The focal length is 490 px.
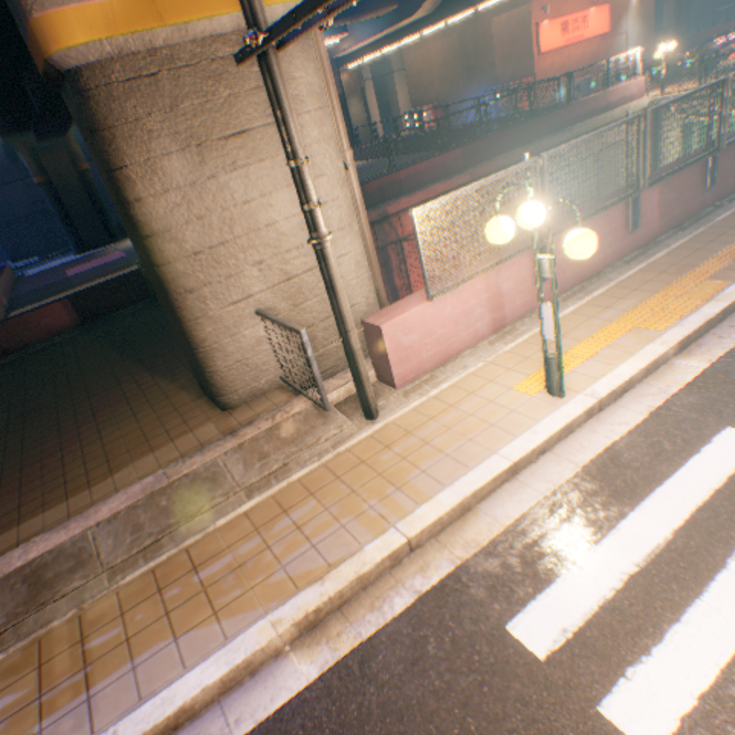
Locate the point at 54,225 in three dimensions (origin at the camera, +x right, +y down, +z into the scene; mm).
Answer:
(-28275, -12724, 42863)

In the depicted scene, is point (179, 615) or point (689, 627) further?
point (179, 615)

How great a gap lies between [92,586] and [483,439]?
4.38 meters

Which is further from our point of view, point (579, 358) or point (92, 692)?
point (579, 358)

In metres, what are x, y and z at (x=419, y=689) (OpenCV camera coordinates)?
(0.36, 2.33, 3.48)

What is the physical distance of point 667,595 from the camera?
3703mm

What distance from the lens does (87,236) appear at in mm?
31234

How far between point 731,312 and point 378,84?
5873 centimetres

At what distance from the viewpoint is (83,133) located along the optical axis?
6058 mm

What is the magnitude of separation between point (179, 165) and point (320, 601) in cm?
512

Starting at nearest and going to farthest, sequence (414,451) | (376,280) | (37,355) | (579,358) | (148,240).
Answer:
(414,451) < (148,240) < (579,358) < (376,280) < (37,355)

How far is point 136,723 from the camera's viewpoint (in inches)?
137

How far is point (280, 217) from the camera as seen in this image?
6734mm

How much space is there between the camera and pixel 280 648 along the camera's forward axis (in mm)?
3941

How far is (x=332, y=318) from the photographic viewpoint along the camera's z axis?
7614 millimetres

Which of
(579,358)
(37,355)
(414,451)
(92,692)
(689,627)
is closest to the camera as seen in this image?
(689,627)

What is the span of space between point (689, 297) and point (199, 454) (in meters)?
7.01

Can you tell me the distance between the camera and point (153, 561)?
4954 mm

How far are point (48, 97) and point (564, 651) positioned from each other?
1942 centimetres

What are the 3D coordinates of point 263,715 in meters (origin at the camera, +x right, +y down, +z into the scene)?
(-0.78, 2.60, 3.54)

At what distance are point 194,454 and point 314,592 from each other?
2780 millimetres

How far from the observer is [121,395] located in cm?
868

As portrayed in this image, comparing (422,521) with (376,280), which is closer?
(422,521)
